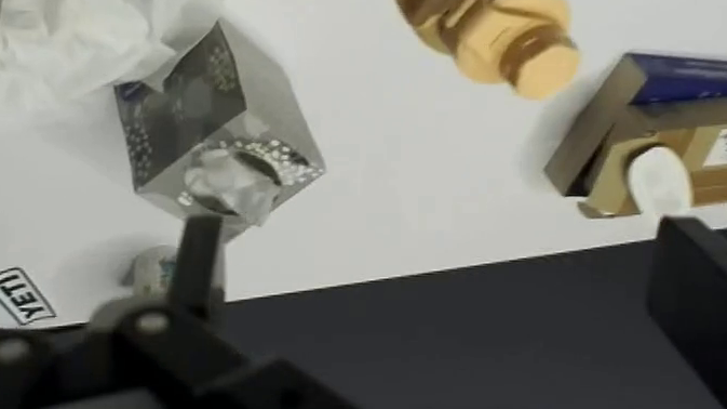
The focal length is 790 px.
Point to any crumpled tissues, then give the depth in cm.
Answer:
(63, 0), 52.1 cm
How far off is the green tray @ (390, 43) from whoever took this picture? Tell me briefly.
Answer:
I can't find the green tray in this picture.
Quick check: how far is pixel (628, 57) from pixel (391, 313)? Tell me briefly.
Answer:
The real-world distance between pixel (628, 57) and pixel (391, 313) is approximately 137.2 cm.
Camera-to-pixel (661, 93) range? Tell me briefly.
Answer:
Pixel (661, 93) lies at roughly 87.7 cm from the camera.
